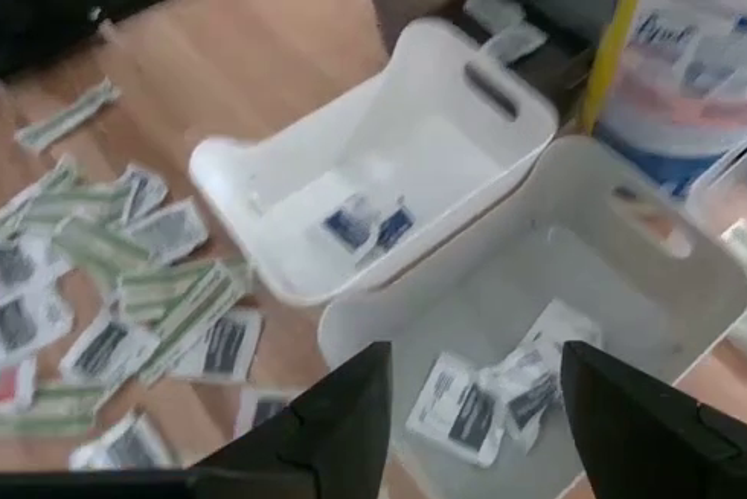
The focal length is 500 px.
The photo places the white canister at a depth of 23.2 cm.
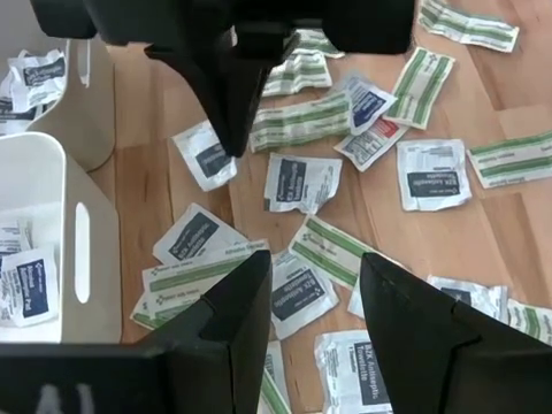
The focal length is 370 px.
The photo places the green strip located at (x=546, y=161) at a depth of 28.0 cm.
